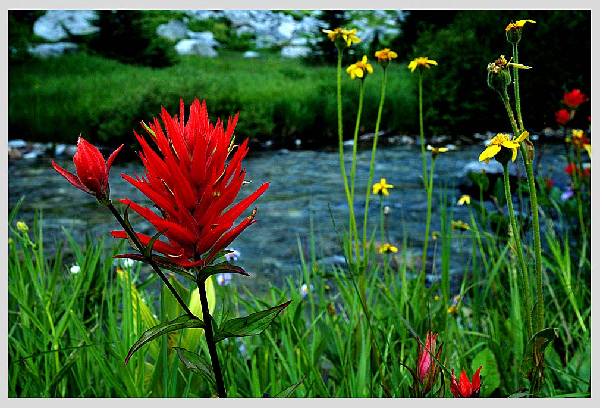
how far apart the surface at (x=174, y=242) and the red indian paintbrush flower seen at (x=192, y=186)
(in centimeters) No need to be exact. 3 centimeters
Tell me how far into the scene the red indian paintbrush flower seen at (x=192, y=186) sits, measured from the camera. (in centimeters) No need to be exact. 40 centimeters
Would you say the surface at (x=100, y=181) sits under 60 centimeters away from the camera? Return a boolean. True
